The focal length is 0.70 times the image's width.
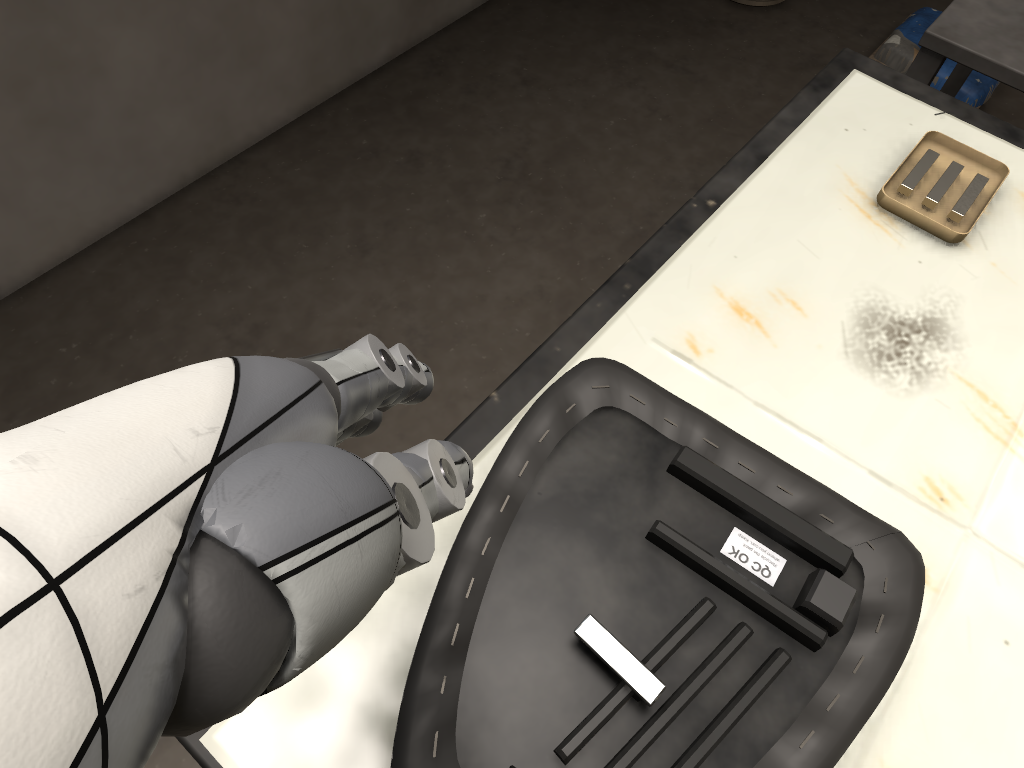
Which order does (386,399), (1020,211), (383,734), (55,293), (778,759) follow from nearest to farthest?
1. (386,399)
2. (778,759)
3. (383,734)
4. (1020,211)
5. (55,293)

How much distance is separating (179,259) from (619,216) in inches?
37.55

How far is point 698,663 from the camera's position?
342 millimetres

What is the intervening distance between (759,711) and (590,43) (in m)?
1.981

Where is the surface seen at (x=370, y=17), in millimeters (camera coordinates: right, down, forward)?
(-344, -891, 1757)

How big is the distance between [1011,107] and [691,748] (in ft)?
7.346

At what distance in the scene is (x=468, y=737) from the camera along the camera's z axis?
0.320 m

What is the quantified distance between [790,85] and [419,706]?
202.7cm

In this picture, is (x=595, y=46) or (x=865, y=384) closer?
(x=865, y=384)

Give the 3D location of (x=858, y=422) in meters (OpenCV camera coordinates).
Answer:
(0.234, 0.026, 0.489)

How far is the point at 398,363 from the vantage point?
208mm

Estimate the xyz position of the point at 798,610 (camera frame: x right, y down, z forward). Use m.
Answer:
(0.140, 0.110, 0.353)

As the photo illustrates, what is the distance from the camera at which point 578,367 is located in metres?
0.422

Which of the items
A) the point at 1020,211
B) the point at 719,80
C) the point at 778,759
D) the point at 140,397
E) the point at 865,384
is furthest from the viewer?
the point at 719,80

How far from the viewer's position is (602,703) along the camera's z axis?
324 mm

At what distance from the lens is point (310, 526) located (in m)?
0.088

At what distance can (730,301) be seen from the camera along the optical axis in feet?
1.767

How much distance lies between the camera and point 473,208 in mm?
1629

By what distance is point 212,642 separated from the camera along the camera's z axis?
76mm

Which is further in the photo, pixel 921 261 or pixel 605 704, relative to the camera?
pixel 921 261

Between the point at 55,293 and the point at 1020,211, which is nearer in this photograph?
the point at 1020,211

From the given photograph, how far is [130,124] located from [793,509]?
58.93 inches

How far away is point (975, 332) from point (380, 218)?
1.279 metres
